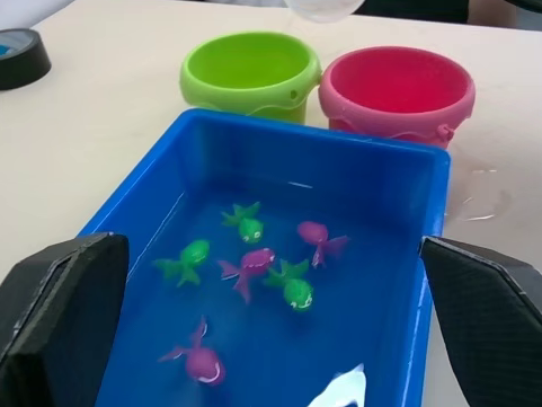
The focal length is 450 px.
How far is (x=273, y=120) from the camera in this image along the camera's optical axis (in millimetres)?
336

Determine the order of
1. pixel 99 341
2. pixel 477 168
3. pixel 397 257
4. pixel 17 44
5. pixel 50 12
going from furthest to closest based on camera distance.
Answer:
pixel 50 12 → pixel 17 44 → pixel 477 168 → pixel 397 257 → pixel 99 341

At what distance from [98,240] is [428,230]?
0.687 feet

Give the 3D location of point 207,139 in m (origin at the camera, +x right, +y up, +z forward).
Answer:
(-0.050, 0.050, 0.351)

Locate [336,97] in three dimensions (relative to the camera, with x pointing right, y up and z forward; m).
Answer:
(0.048, 0.078, 0.332)

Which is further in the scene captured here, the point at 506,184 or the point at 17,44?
the point at 17,44

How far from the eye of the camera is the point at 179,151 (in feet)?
1.112

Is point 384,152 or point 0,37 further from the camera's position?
point 0,37

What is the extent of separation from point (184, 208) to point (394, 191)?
15.7 cm

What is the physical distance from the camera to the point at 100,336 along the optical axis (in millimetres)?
77

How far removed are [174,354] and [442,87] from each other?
298 mm

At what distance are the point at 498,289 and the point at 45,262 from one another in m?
0.073

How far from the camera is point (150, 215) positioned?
310 millimetres

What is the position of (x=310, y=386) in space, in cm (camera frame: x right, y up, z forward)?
(2.1, -9.9, 23.6)

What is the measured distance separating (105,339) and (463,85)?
1.132 ft

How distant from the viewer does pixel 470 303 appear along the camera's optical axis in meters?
0.078

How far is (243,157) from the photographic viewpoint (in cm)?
34.9

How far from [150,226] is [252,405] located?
14.4cm

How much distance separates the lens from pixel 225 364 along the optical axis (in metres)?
0.246

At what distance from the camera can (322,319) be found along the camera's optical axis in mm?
266

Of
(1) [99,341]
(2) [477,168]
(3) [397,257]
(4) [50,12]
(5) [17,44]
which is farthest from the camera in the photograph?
(4) [50,12]

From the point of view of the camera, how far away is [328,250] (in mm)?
308

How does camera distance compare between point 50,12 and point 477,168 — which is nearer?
point 477,168
